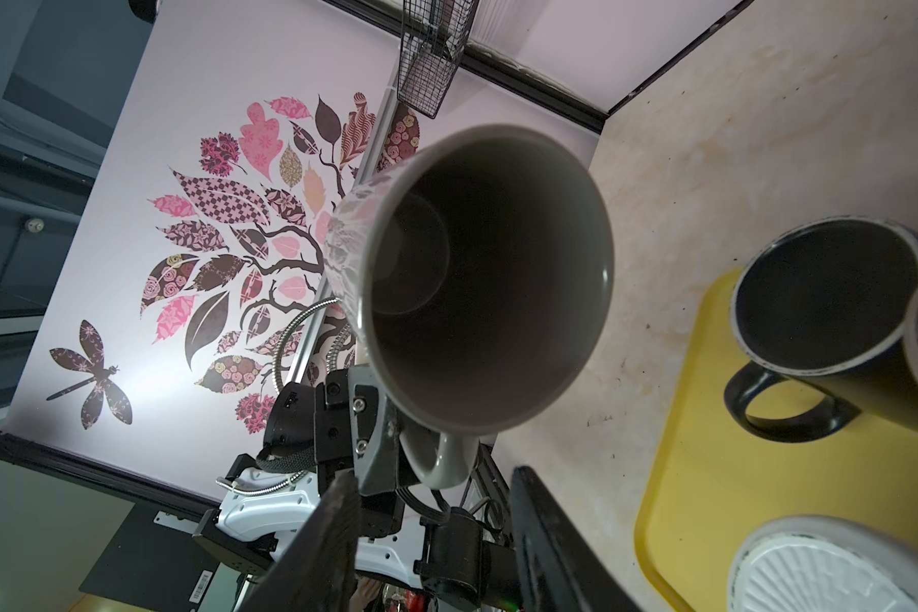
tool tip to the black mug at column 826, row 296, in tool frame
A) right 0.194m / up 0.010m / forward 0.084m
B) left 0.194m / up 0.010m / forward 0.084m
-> A
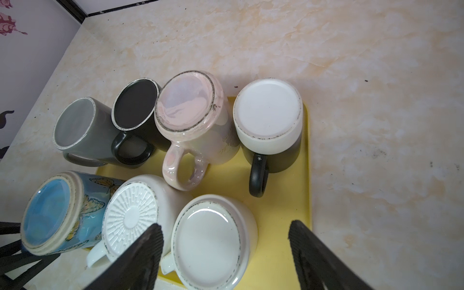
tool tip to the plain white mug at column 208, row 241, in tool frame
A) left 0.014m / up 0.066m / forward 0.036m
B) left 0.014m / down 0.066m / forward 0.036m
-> B
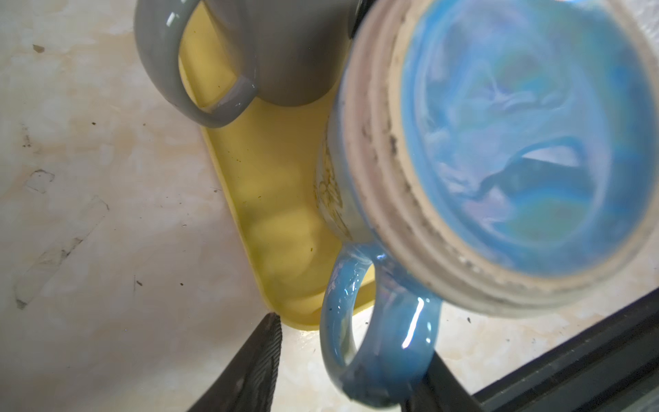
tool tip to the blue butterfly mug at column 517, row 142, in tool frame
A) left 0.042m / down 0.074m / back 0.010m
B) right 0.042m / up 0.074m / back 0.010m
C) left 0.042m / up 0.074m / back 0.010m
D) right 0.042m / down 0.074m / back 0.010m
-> B
